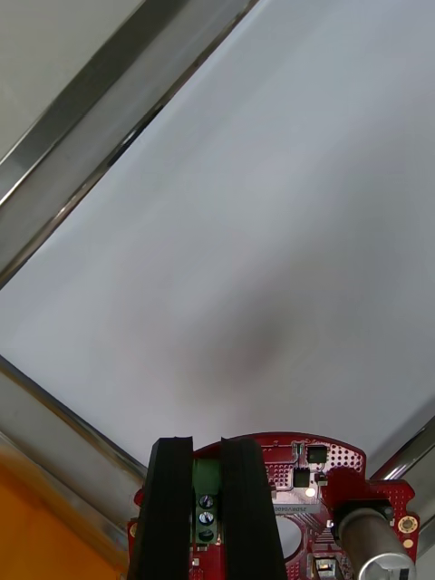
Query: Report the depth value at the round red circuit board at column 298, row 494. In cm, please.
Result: 11.9
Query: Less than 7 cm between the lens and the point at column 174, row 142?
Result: no
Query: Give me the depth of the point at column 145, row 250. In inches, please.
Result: 6.8
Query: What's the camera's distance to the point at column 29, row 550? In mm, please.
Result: 163
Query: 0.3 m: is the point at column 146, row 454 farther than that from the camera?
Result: no
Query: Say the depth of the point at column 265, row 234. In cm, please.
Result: 17.3
